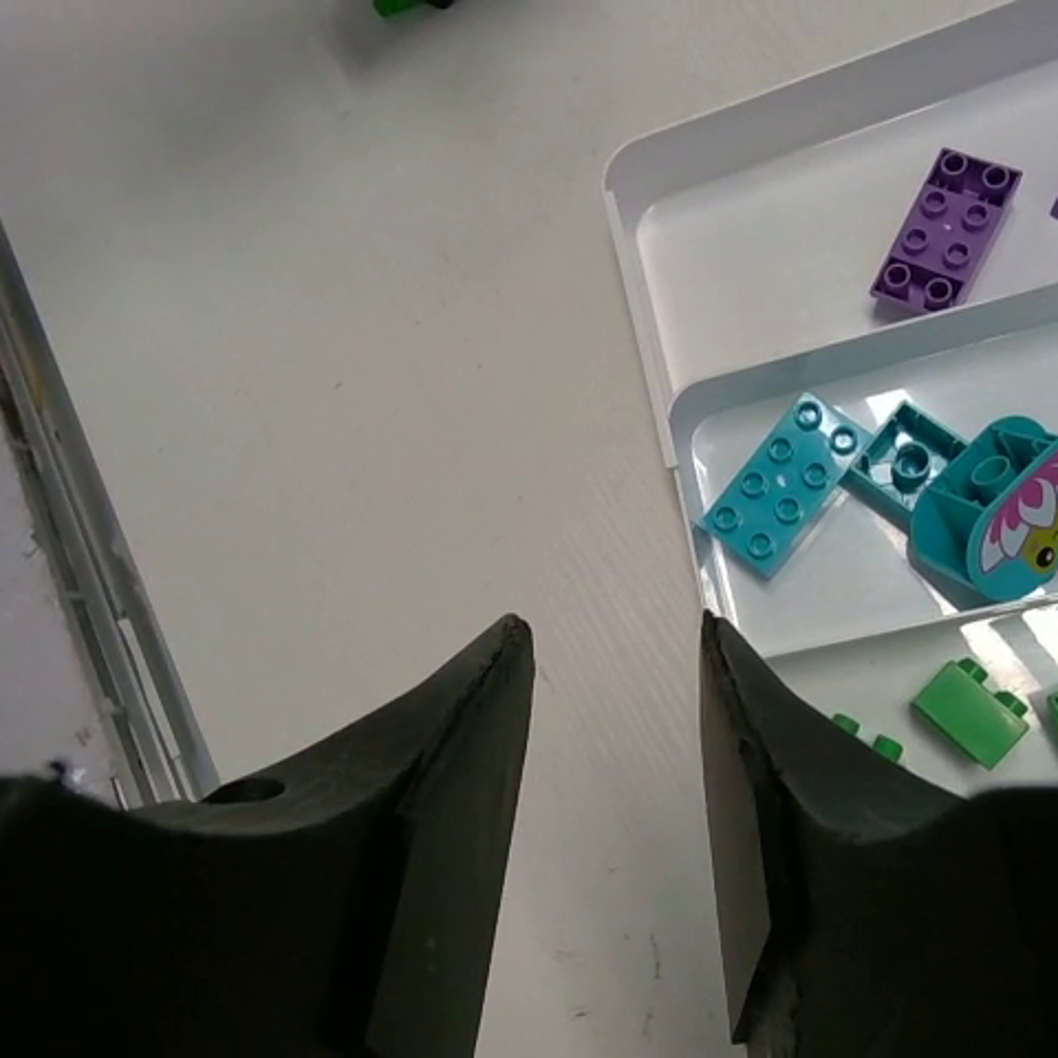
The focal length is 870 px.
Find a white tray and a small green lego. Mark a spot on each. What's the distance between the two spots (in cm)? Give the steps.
White tray: at (754, 210), depth ≈ 36.2 cm
Small green lego: at (975, 717), depth ≈ 27.7 cm
Gap across the image ≈ 20.5 cm
Depth gap = 36.2 - 27.7 = 8.5 cm
Distance = √(gap across the image² + depth gap²) = √(20.5² + 8.5²) = 22.2 cm
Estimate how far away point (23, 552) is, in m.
0.43
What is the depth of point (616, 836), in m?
0.33
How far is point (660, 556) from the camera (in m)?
0.35
